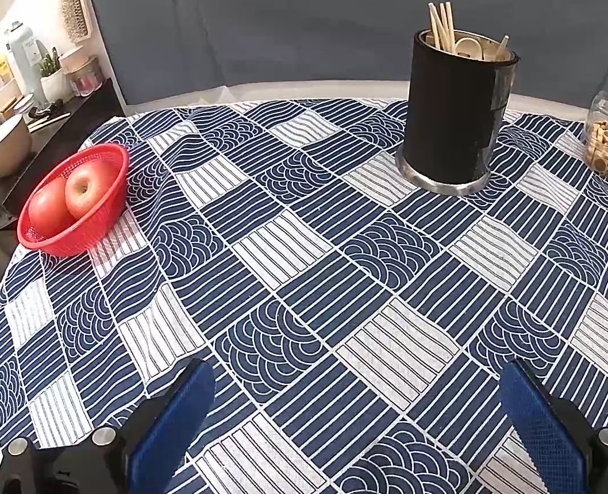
Relative to the camera, the black cylindrical utensil holder located at [457, 116] sits at a depth of thirty centimetres.
The distance separating the black cylindrical utensil holder located at [457, 116] and the spot at [469, 400] is roughly twenty-six centimetres.
The camera is separated from the spot at [309, 430] by twenty-four centimetres.
The spot at [192, 176] is at a depth of forty-four centimetres.
In camera coordinates, the spot at [331, 331] has a depth of twenty-nine centimetres.
From the spot at [284, 457] to the spot at [192, 176] it is thirty-five centimetres.
Looking through the camera, the spot at [348, 84] is about fifty-six centimetres away.
The spot at [284, 457] has a depth from the camera of twenty-two centimetres.
